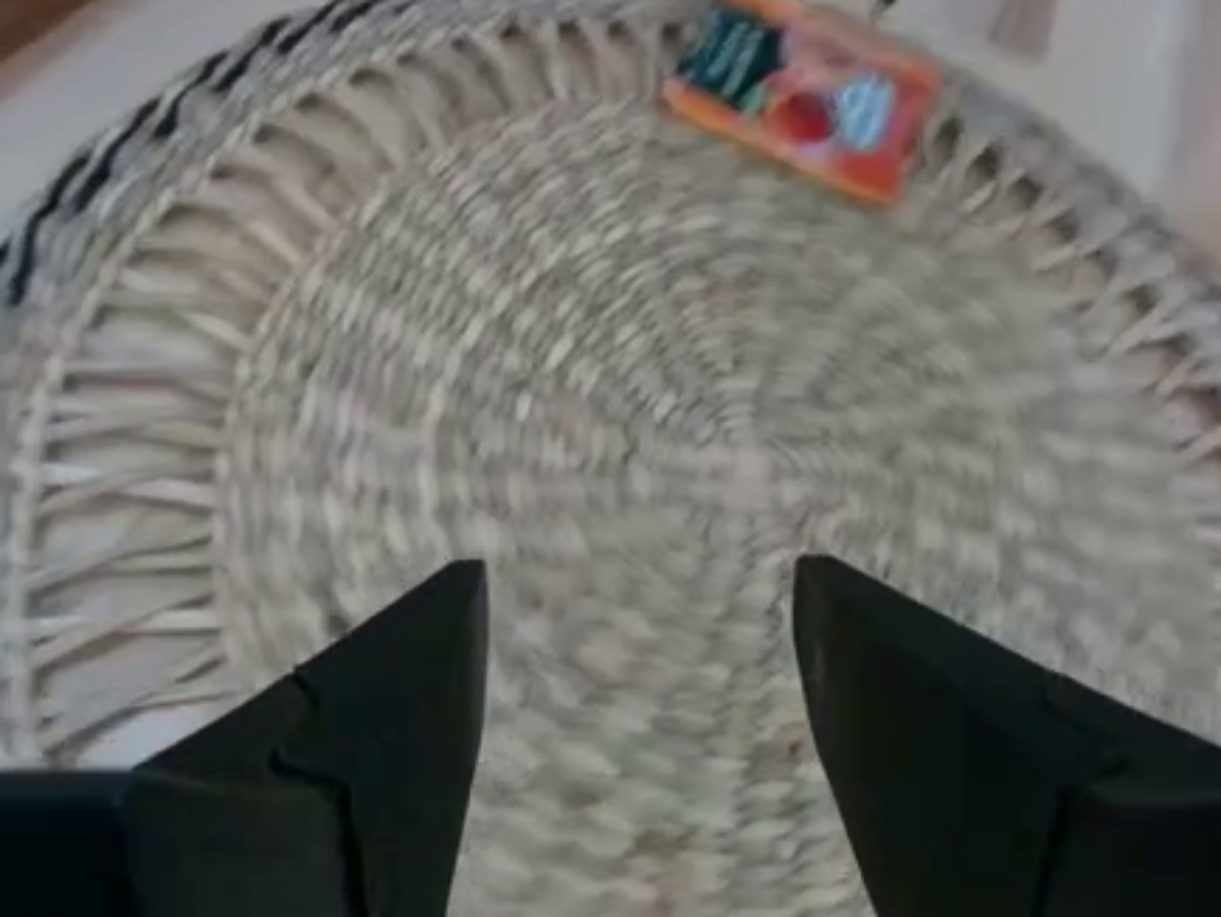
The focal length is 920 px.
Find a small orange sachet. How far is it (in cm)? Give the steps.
Location: (794, 82)
Opposite edges: (699, 38), (911, 135)
Size in pixels = sqrt((911 - 699)^2 + (135 - 38)^2) = 233 px
True size: about 7.3 cm
Distance = focal length * true size / size in pixels = 920 * 7.3 / 233 = 28.8 cm
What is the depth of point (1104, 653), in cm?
22.4
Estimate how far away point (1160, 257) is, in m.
0.29
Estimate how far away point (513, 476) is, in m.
0.21
